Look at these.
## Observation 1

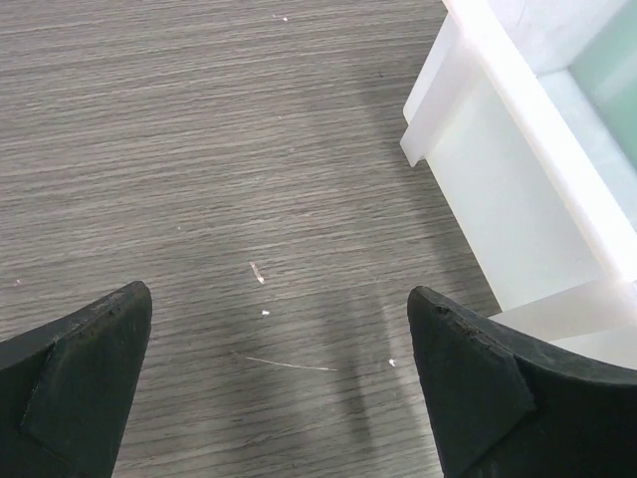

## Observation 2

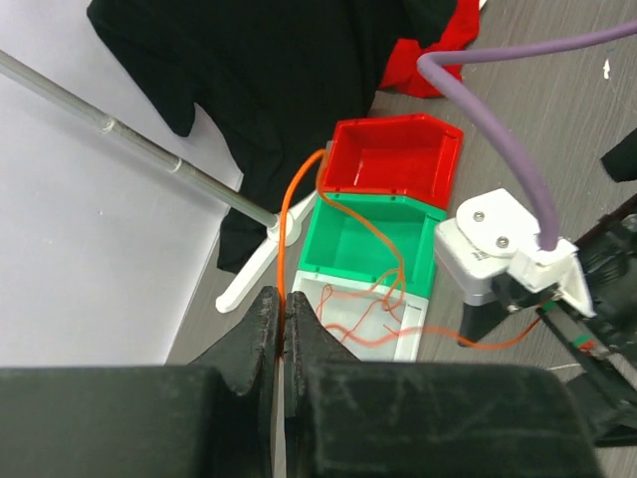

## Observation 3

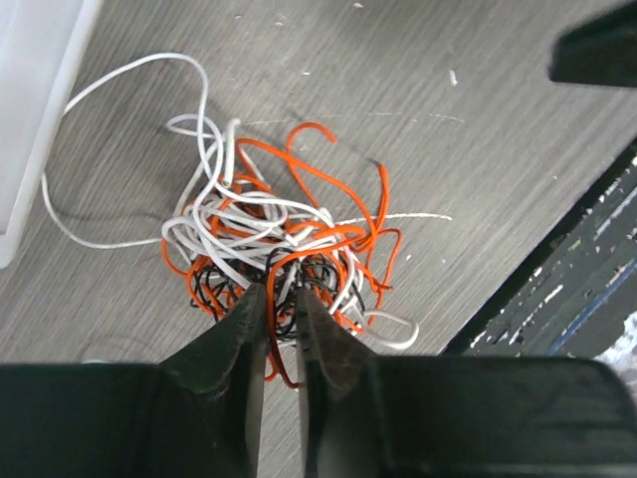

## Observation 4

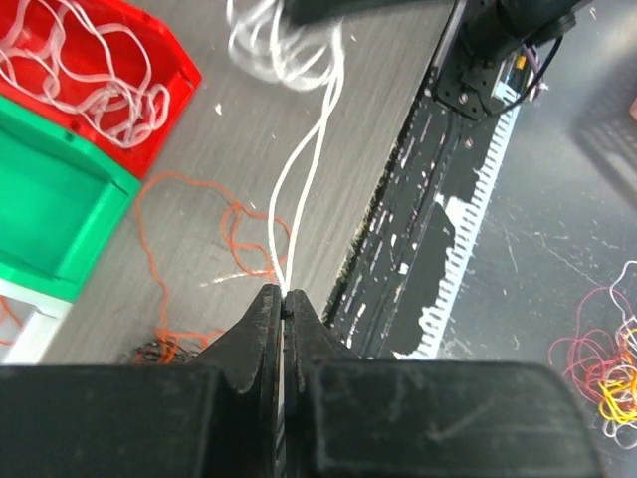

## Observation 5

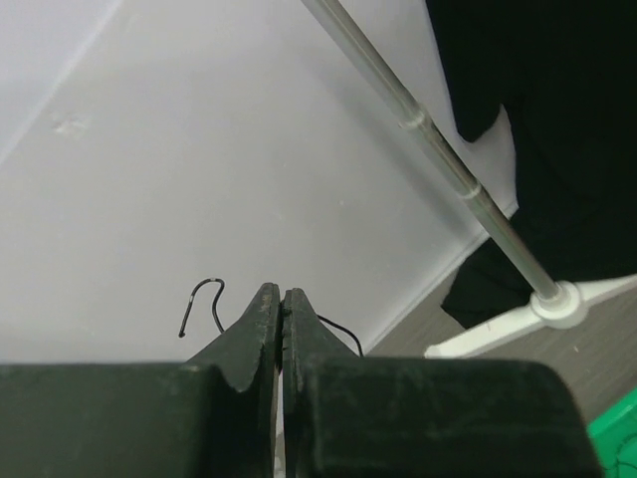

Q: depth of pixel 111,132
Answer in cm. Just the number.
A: 45.4
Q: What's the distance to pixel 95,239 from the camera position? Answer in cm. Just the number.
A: 49.9
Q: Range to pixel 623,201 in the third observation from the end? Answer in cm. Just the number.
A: 27.2
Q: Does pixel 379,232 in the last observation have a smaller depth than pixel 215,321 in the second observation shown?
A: Yes.
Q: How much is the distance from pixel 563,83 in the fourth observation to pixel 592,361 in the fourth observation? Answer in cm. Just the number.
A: 36.5
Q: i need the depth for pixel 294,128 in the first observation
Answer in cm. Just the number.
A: 21.3
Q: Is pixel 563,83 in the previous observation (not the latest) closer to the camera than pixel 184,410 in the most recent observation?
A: No.
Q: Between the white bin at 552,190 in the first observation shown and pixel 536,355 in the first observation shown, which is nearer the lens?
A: pixel 536,355 in the first observation shown
